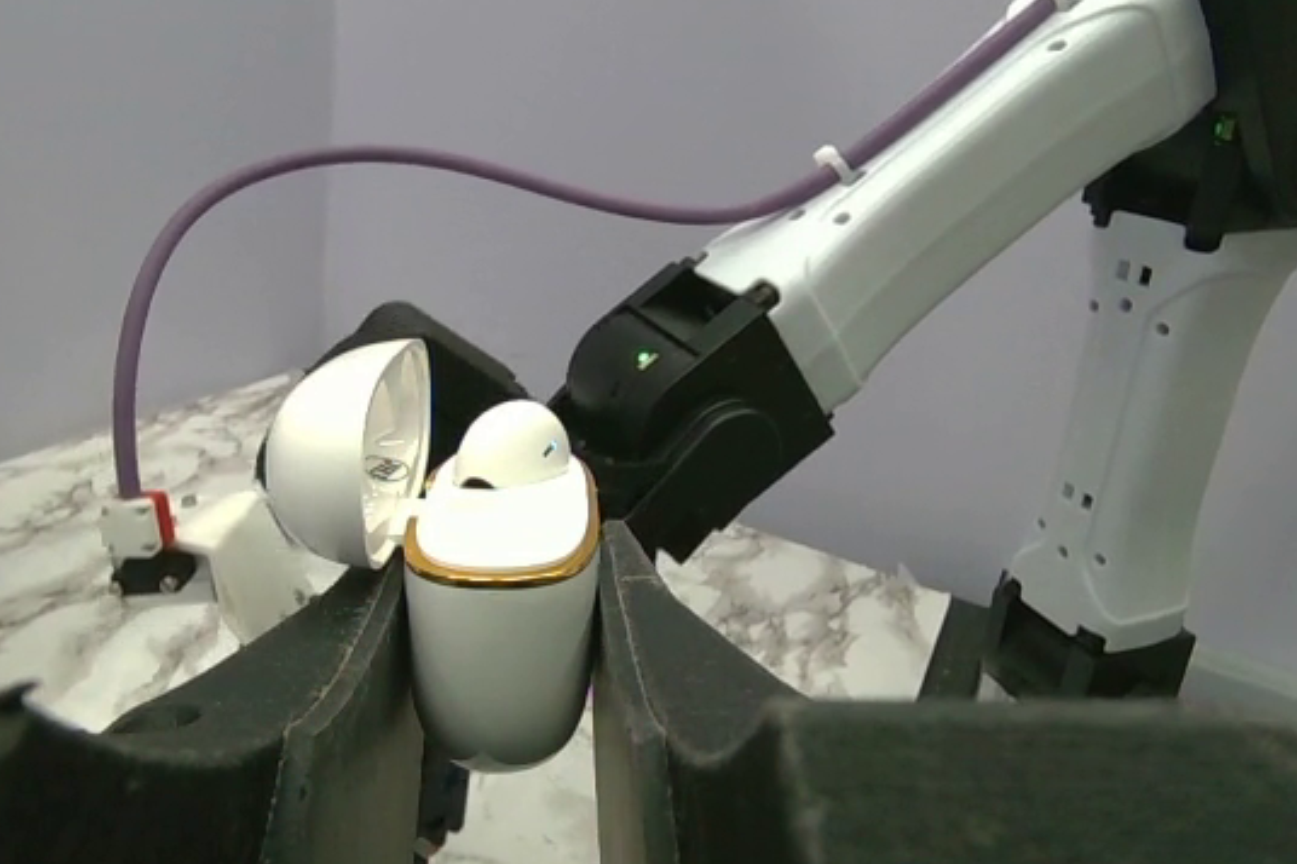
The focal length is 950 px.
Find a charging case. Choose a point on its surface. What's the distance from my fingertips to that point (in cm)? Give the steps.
Where the fingertips would meet: pixel (512, 542), depth ≈ 14.9 cm
Charging case: pixel (502, 562), depth ≈ 10.3 cm
Forward = object depth − fingertip depth = 10.3 − 14.9 = -4.6 cm
Right of the fingertips ≈ 0.1 cm
Down from the fingertips ≈ -0.4 cm
Straight-line distance = √(forward² + right² + down²) = √((-4.6)² + 0.1² + (-0.4)²) = 4.6 cm
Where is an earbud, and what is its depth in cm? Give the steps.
Pixel: (516, 441)
Opposite edges: (458, 452), (565, 435)
Span in the image = √((565 − 458)² + (452 − 435)²) = 108 px
Real span ≈ 1.5 cm
Distance = focal length × real span / span in the image = 950 × 1.5 / 108 = 13.2 cm
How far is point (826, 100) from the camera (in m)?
0.747
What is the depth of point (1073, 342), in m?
0.708
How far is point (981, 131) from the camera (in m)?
0.307
